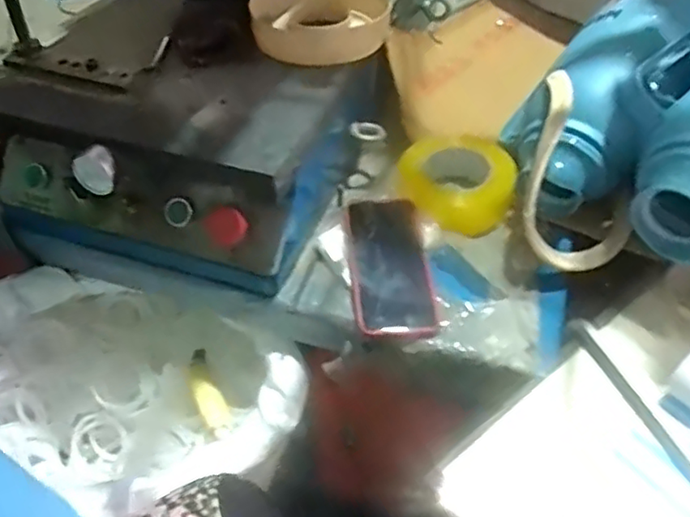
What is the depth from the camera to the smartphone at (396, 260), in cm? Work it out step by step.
Edge pixels: (380, 201), (399, 339)
Real size across the view: about 14.7 cm
Size in the image = sqrt((399 - 380)^2 + (339 - 201)^2) = 139 px
Focal length: about 630 px
Distance from the camera = focal length * real size / size in the image = 630 * 14.7 / 139 = 66.6 cm
